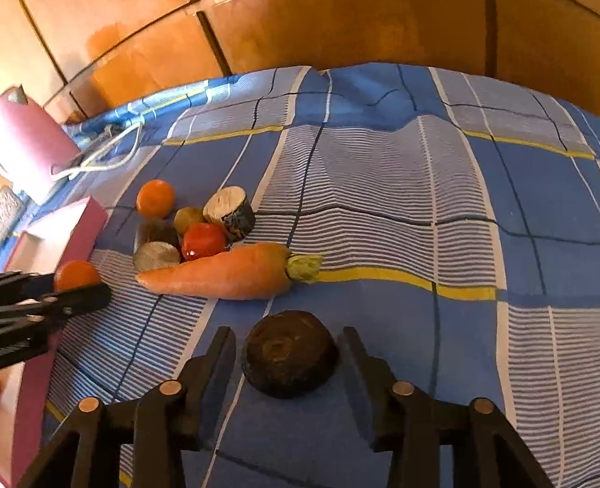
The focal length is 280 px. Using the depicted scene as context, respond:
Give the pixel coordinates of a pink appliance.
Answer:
(24,143)

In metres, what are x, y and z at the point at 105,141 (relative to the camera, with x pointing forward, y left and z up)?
(0.438, 0.378, 0.208)

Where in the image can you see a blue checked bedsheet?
(430,193)

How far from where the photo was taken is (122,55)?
13.60 inches

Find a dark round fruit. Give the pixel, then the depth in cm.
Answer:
(289, 353), 11.5 cm

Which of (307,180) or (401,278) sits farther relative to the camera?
(307,180)

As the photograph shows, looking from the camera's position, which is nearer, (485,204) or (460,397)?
(460,397)

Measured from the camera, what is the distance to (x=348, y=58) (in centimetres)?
32.5

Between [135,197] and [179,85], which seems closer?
[135,197]

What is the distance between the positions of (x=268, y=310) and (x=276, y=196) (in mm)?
92

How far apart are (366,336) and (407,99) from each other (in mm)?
211

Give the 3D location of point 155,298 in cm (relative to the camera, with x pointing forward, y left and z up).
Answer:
(17.5, 10.0, -3.7)

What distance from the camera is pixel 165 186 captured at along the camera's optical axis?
0.222 m

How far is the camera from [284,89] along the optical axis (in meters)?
0.283

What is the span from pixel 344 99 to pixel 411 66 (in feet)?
0.381

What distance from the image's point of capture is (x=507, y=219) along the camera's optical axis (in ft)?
0.503

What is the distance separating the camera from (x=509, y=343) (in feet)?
0.356

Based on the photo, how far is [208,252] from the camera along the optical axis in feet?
0.568

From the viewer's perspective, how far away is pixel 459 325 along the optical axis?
0.394 feet

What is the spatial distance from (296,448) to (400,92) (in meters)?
0.290
